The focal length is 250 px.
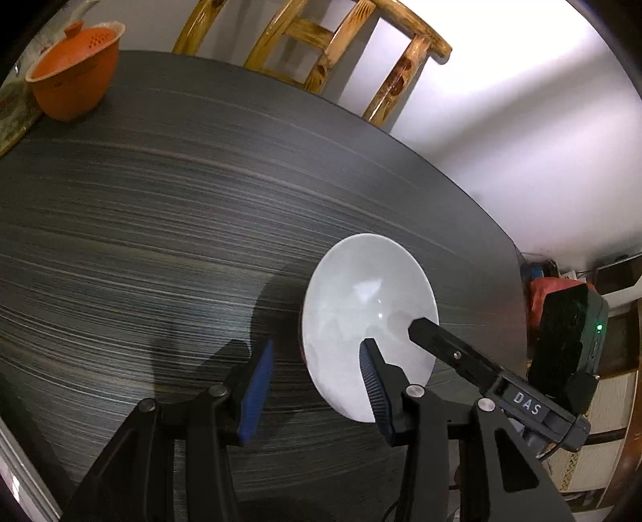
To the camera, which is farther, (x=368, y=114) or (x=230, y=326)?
(x=368, y=114)

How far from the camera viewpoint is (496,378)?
103 mm

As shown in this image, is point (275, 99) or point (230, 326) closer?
point (230, 326)

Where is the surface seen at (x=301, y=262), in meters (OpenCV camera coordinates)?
(-0.011, -0.011, 0.174)

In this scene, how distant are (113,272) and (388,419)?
0.154 m

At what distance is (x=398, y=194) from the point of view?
0.256 metres

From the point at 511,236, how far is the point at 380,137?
32.82 inches

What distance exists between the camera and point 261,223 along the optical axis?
0.164 metres

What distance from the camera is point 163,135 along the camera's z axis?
13.6 cm

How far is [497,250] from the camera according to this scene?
0.425 metres

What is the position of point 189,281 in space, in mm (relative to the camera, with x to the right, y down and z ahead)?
(-75, 3, 132)

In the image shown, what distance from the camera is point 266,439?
0.429ft

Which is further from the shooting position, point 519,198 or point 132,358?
point 519,198

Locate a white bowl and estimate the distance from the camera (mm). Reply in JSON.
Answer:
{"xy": [361, 305], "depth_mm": 169}

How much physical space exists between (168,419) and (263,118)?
22.8 cm

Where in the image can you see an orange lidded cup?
(76, 72)

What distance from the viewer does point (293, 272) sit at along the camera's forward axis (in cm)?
16.9

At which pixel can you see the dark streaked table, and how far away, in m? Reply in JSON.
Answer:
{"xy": [160, 240], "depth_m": 0.127}

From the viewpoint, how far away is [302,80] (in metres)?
0.354

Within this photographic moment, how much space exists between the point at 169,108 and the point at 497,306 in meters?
0.540

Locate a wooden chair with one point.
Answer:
(321, 51)
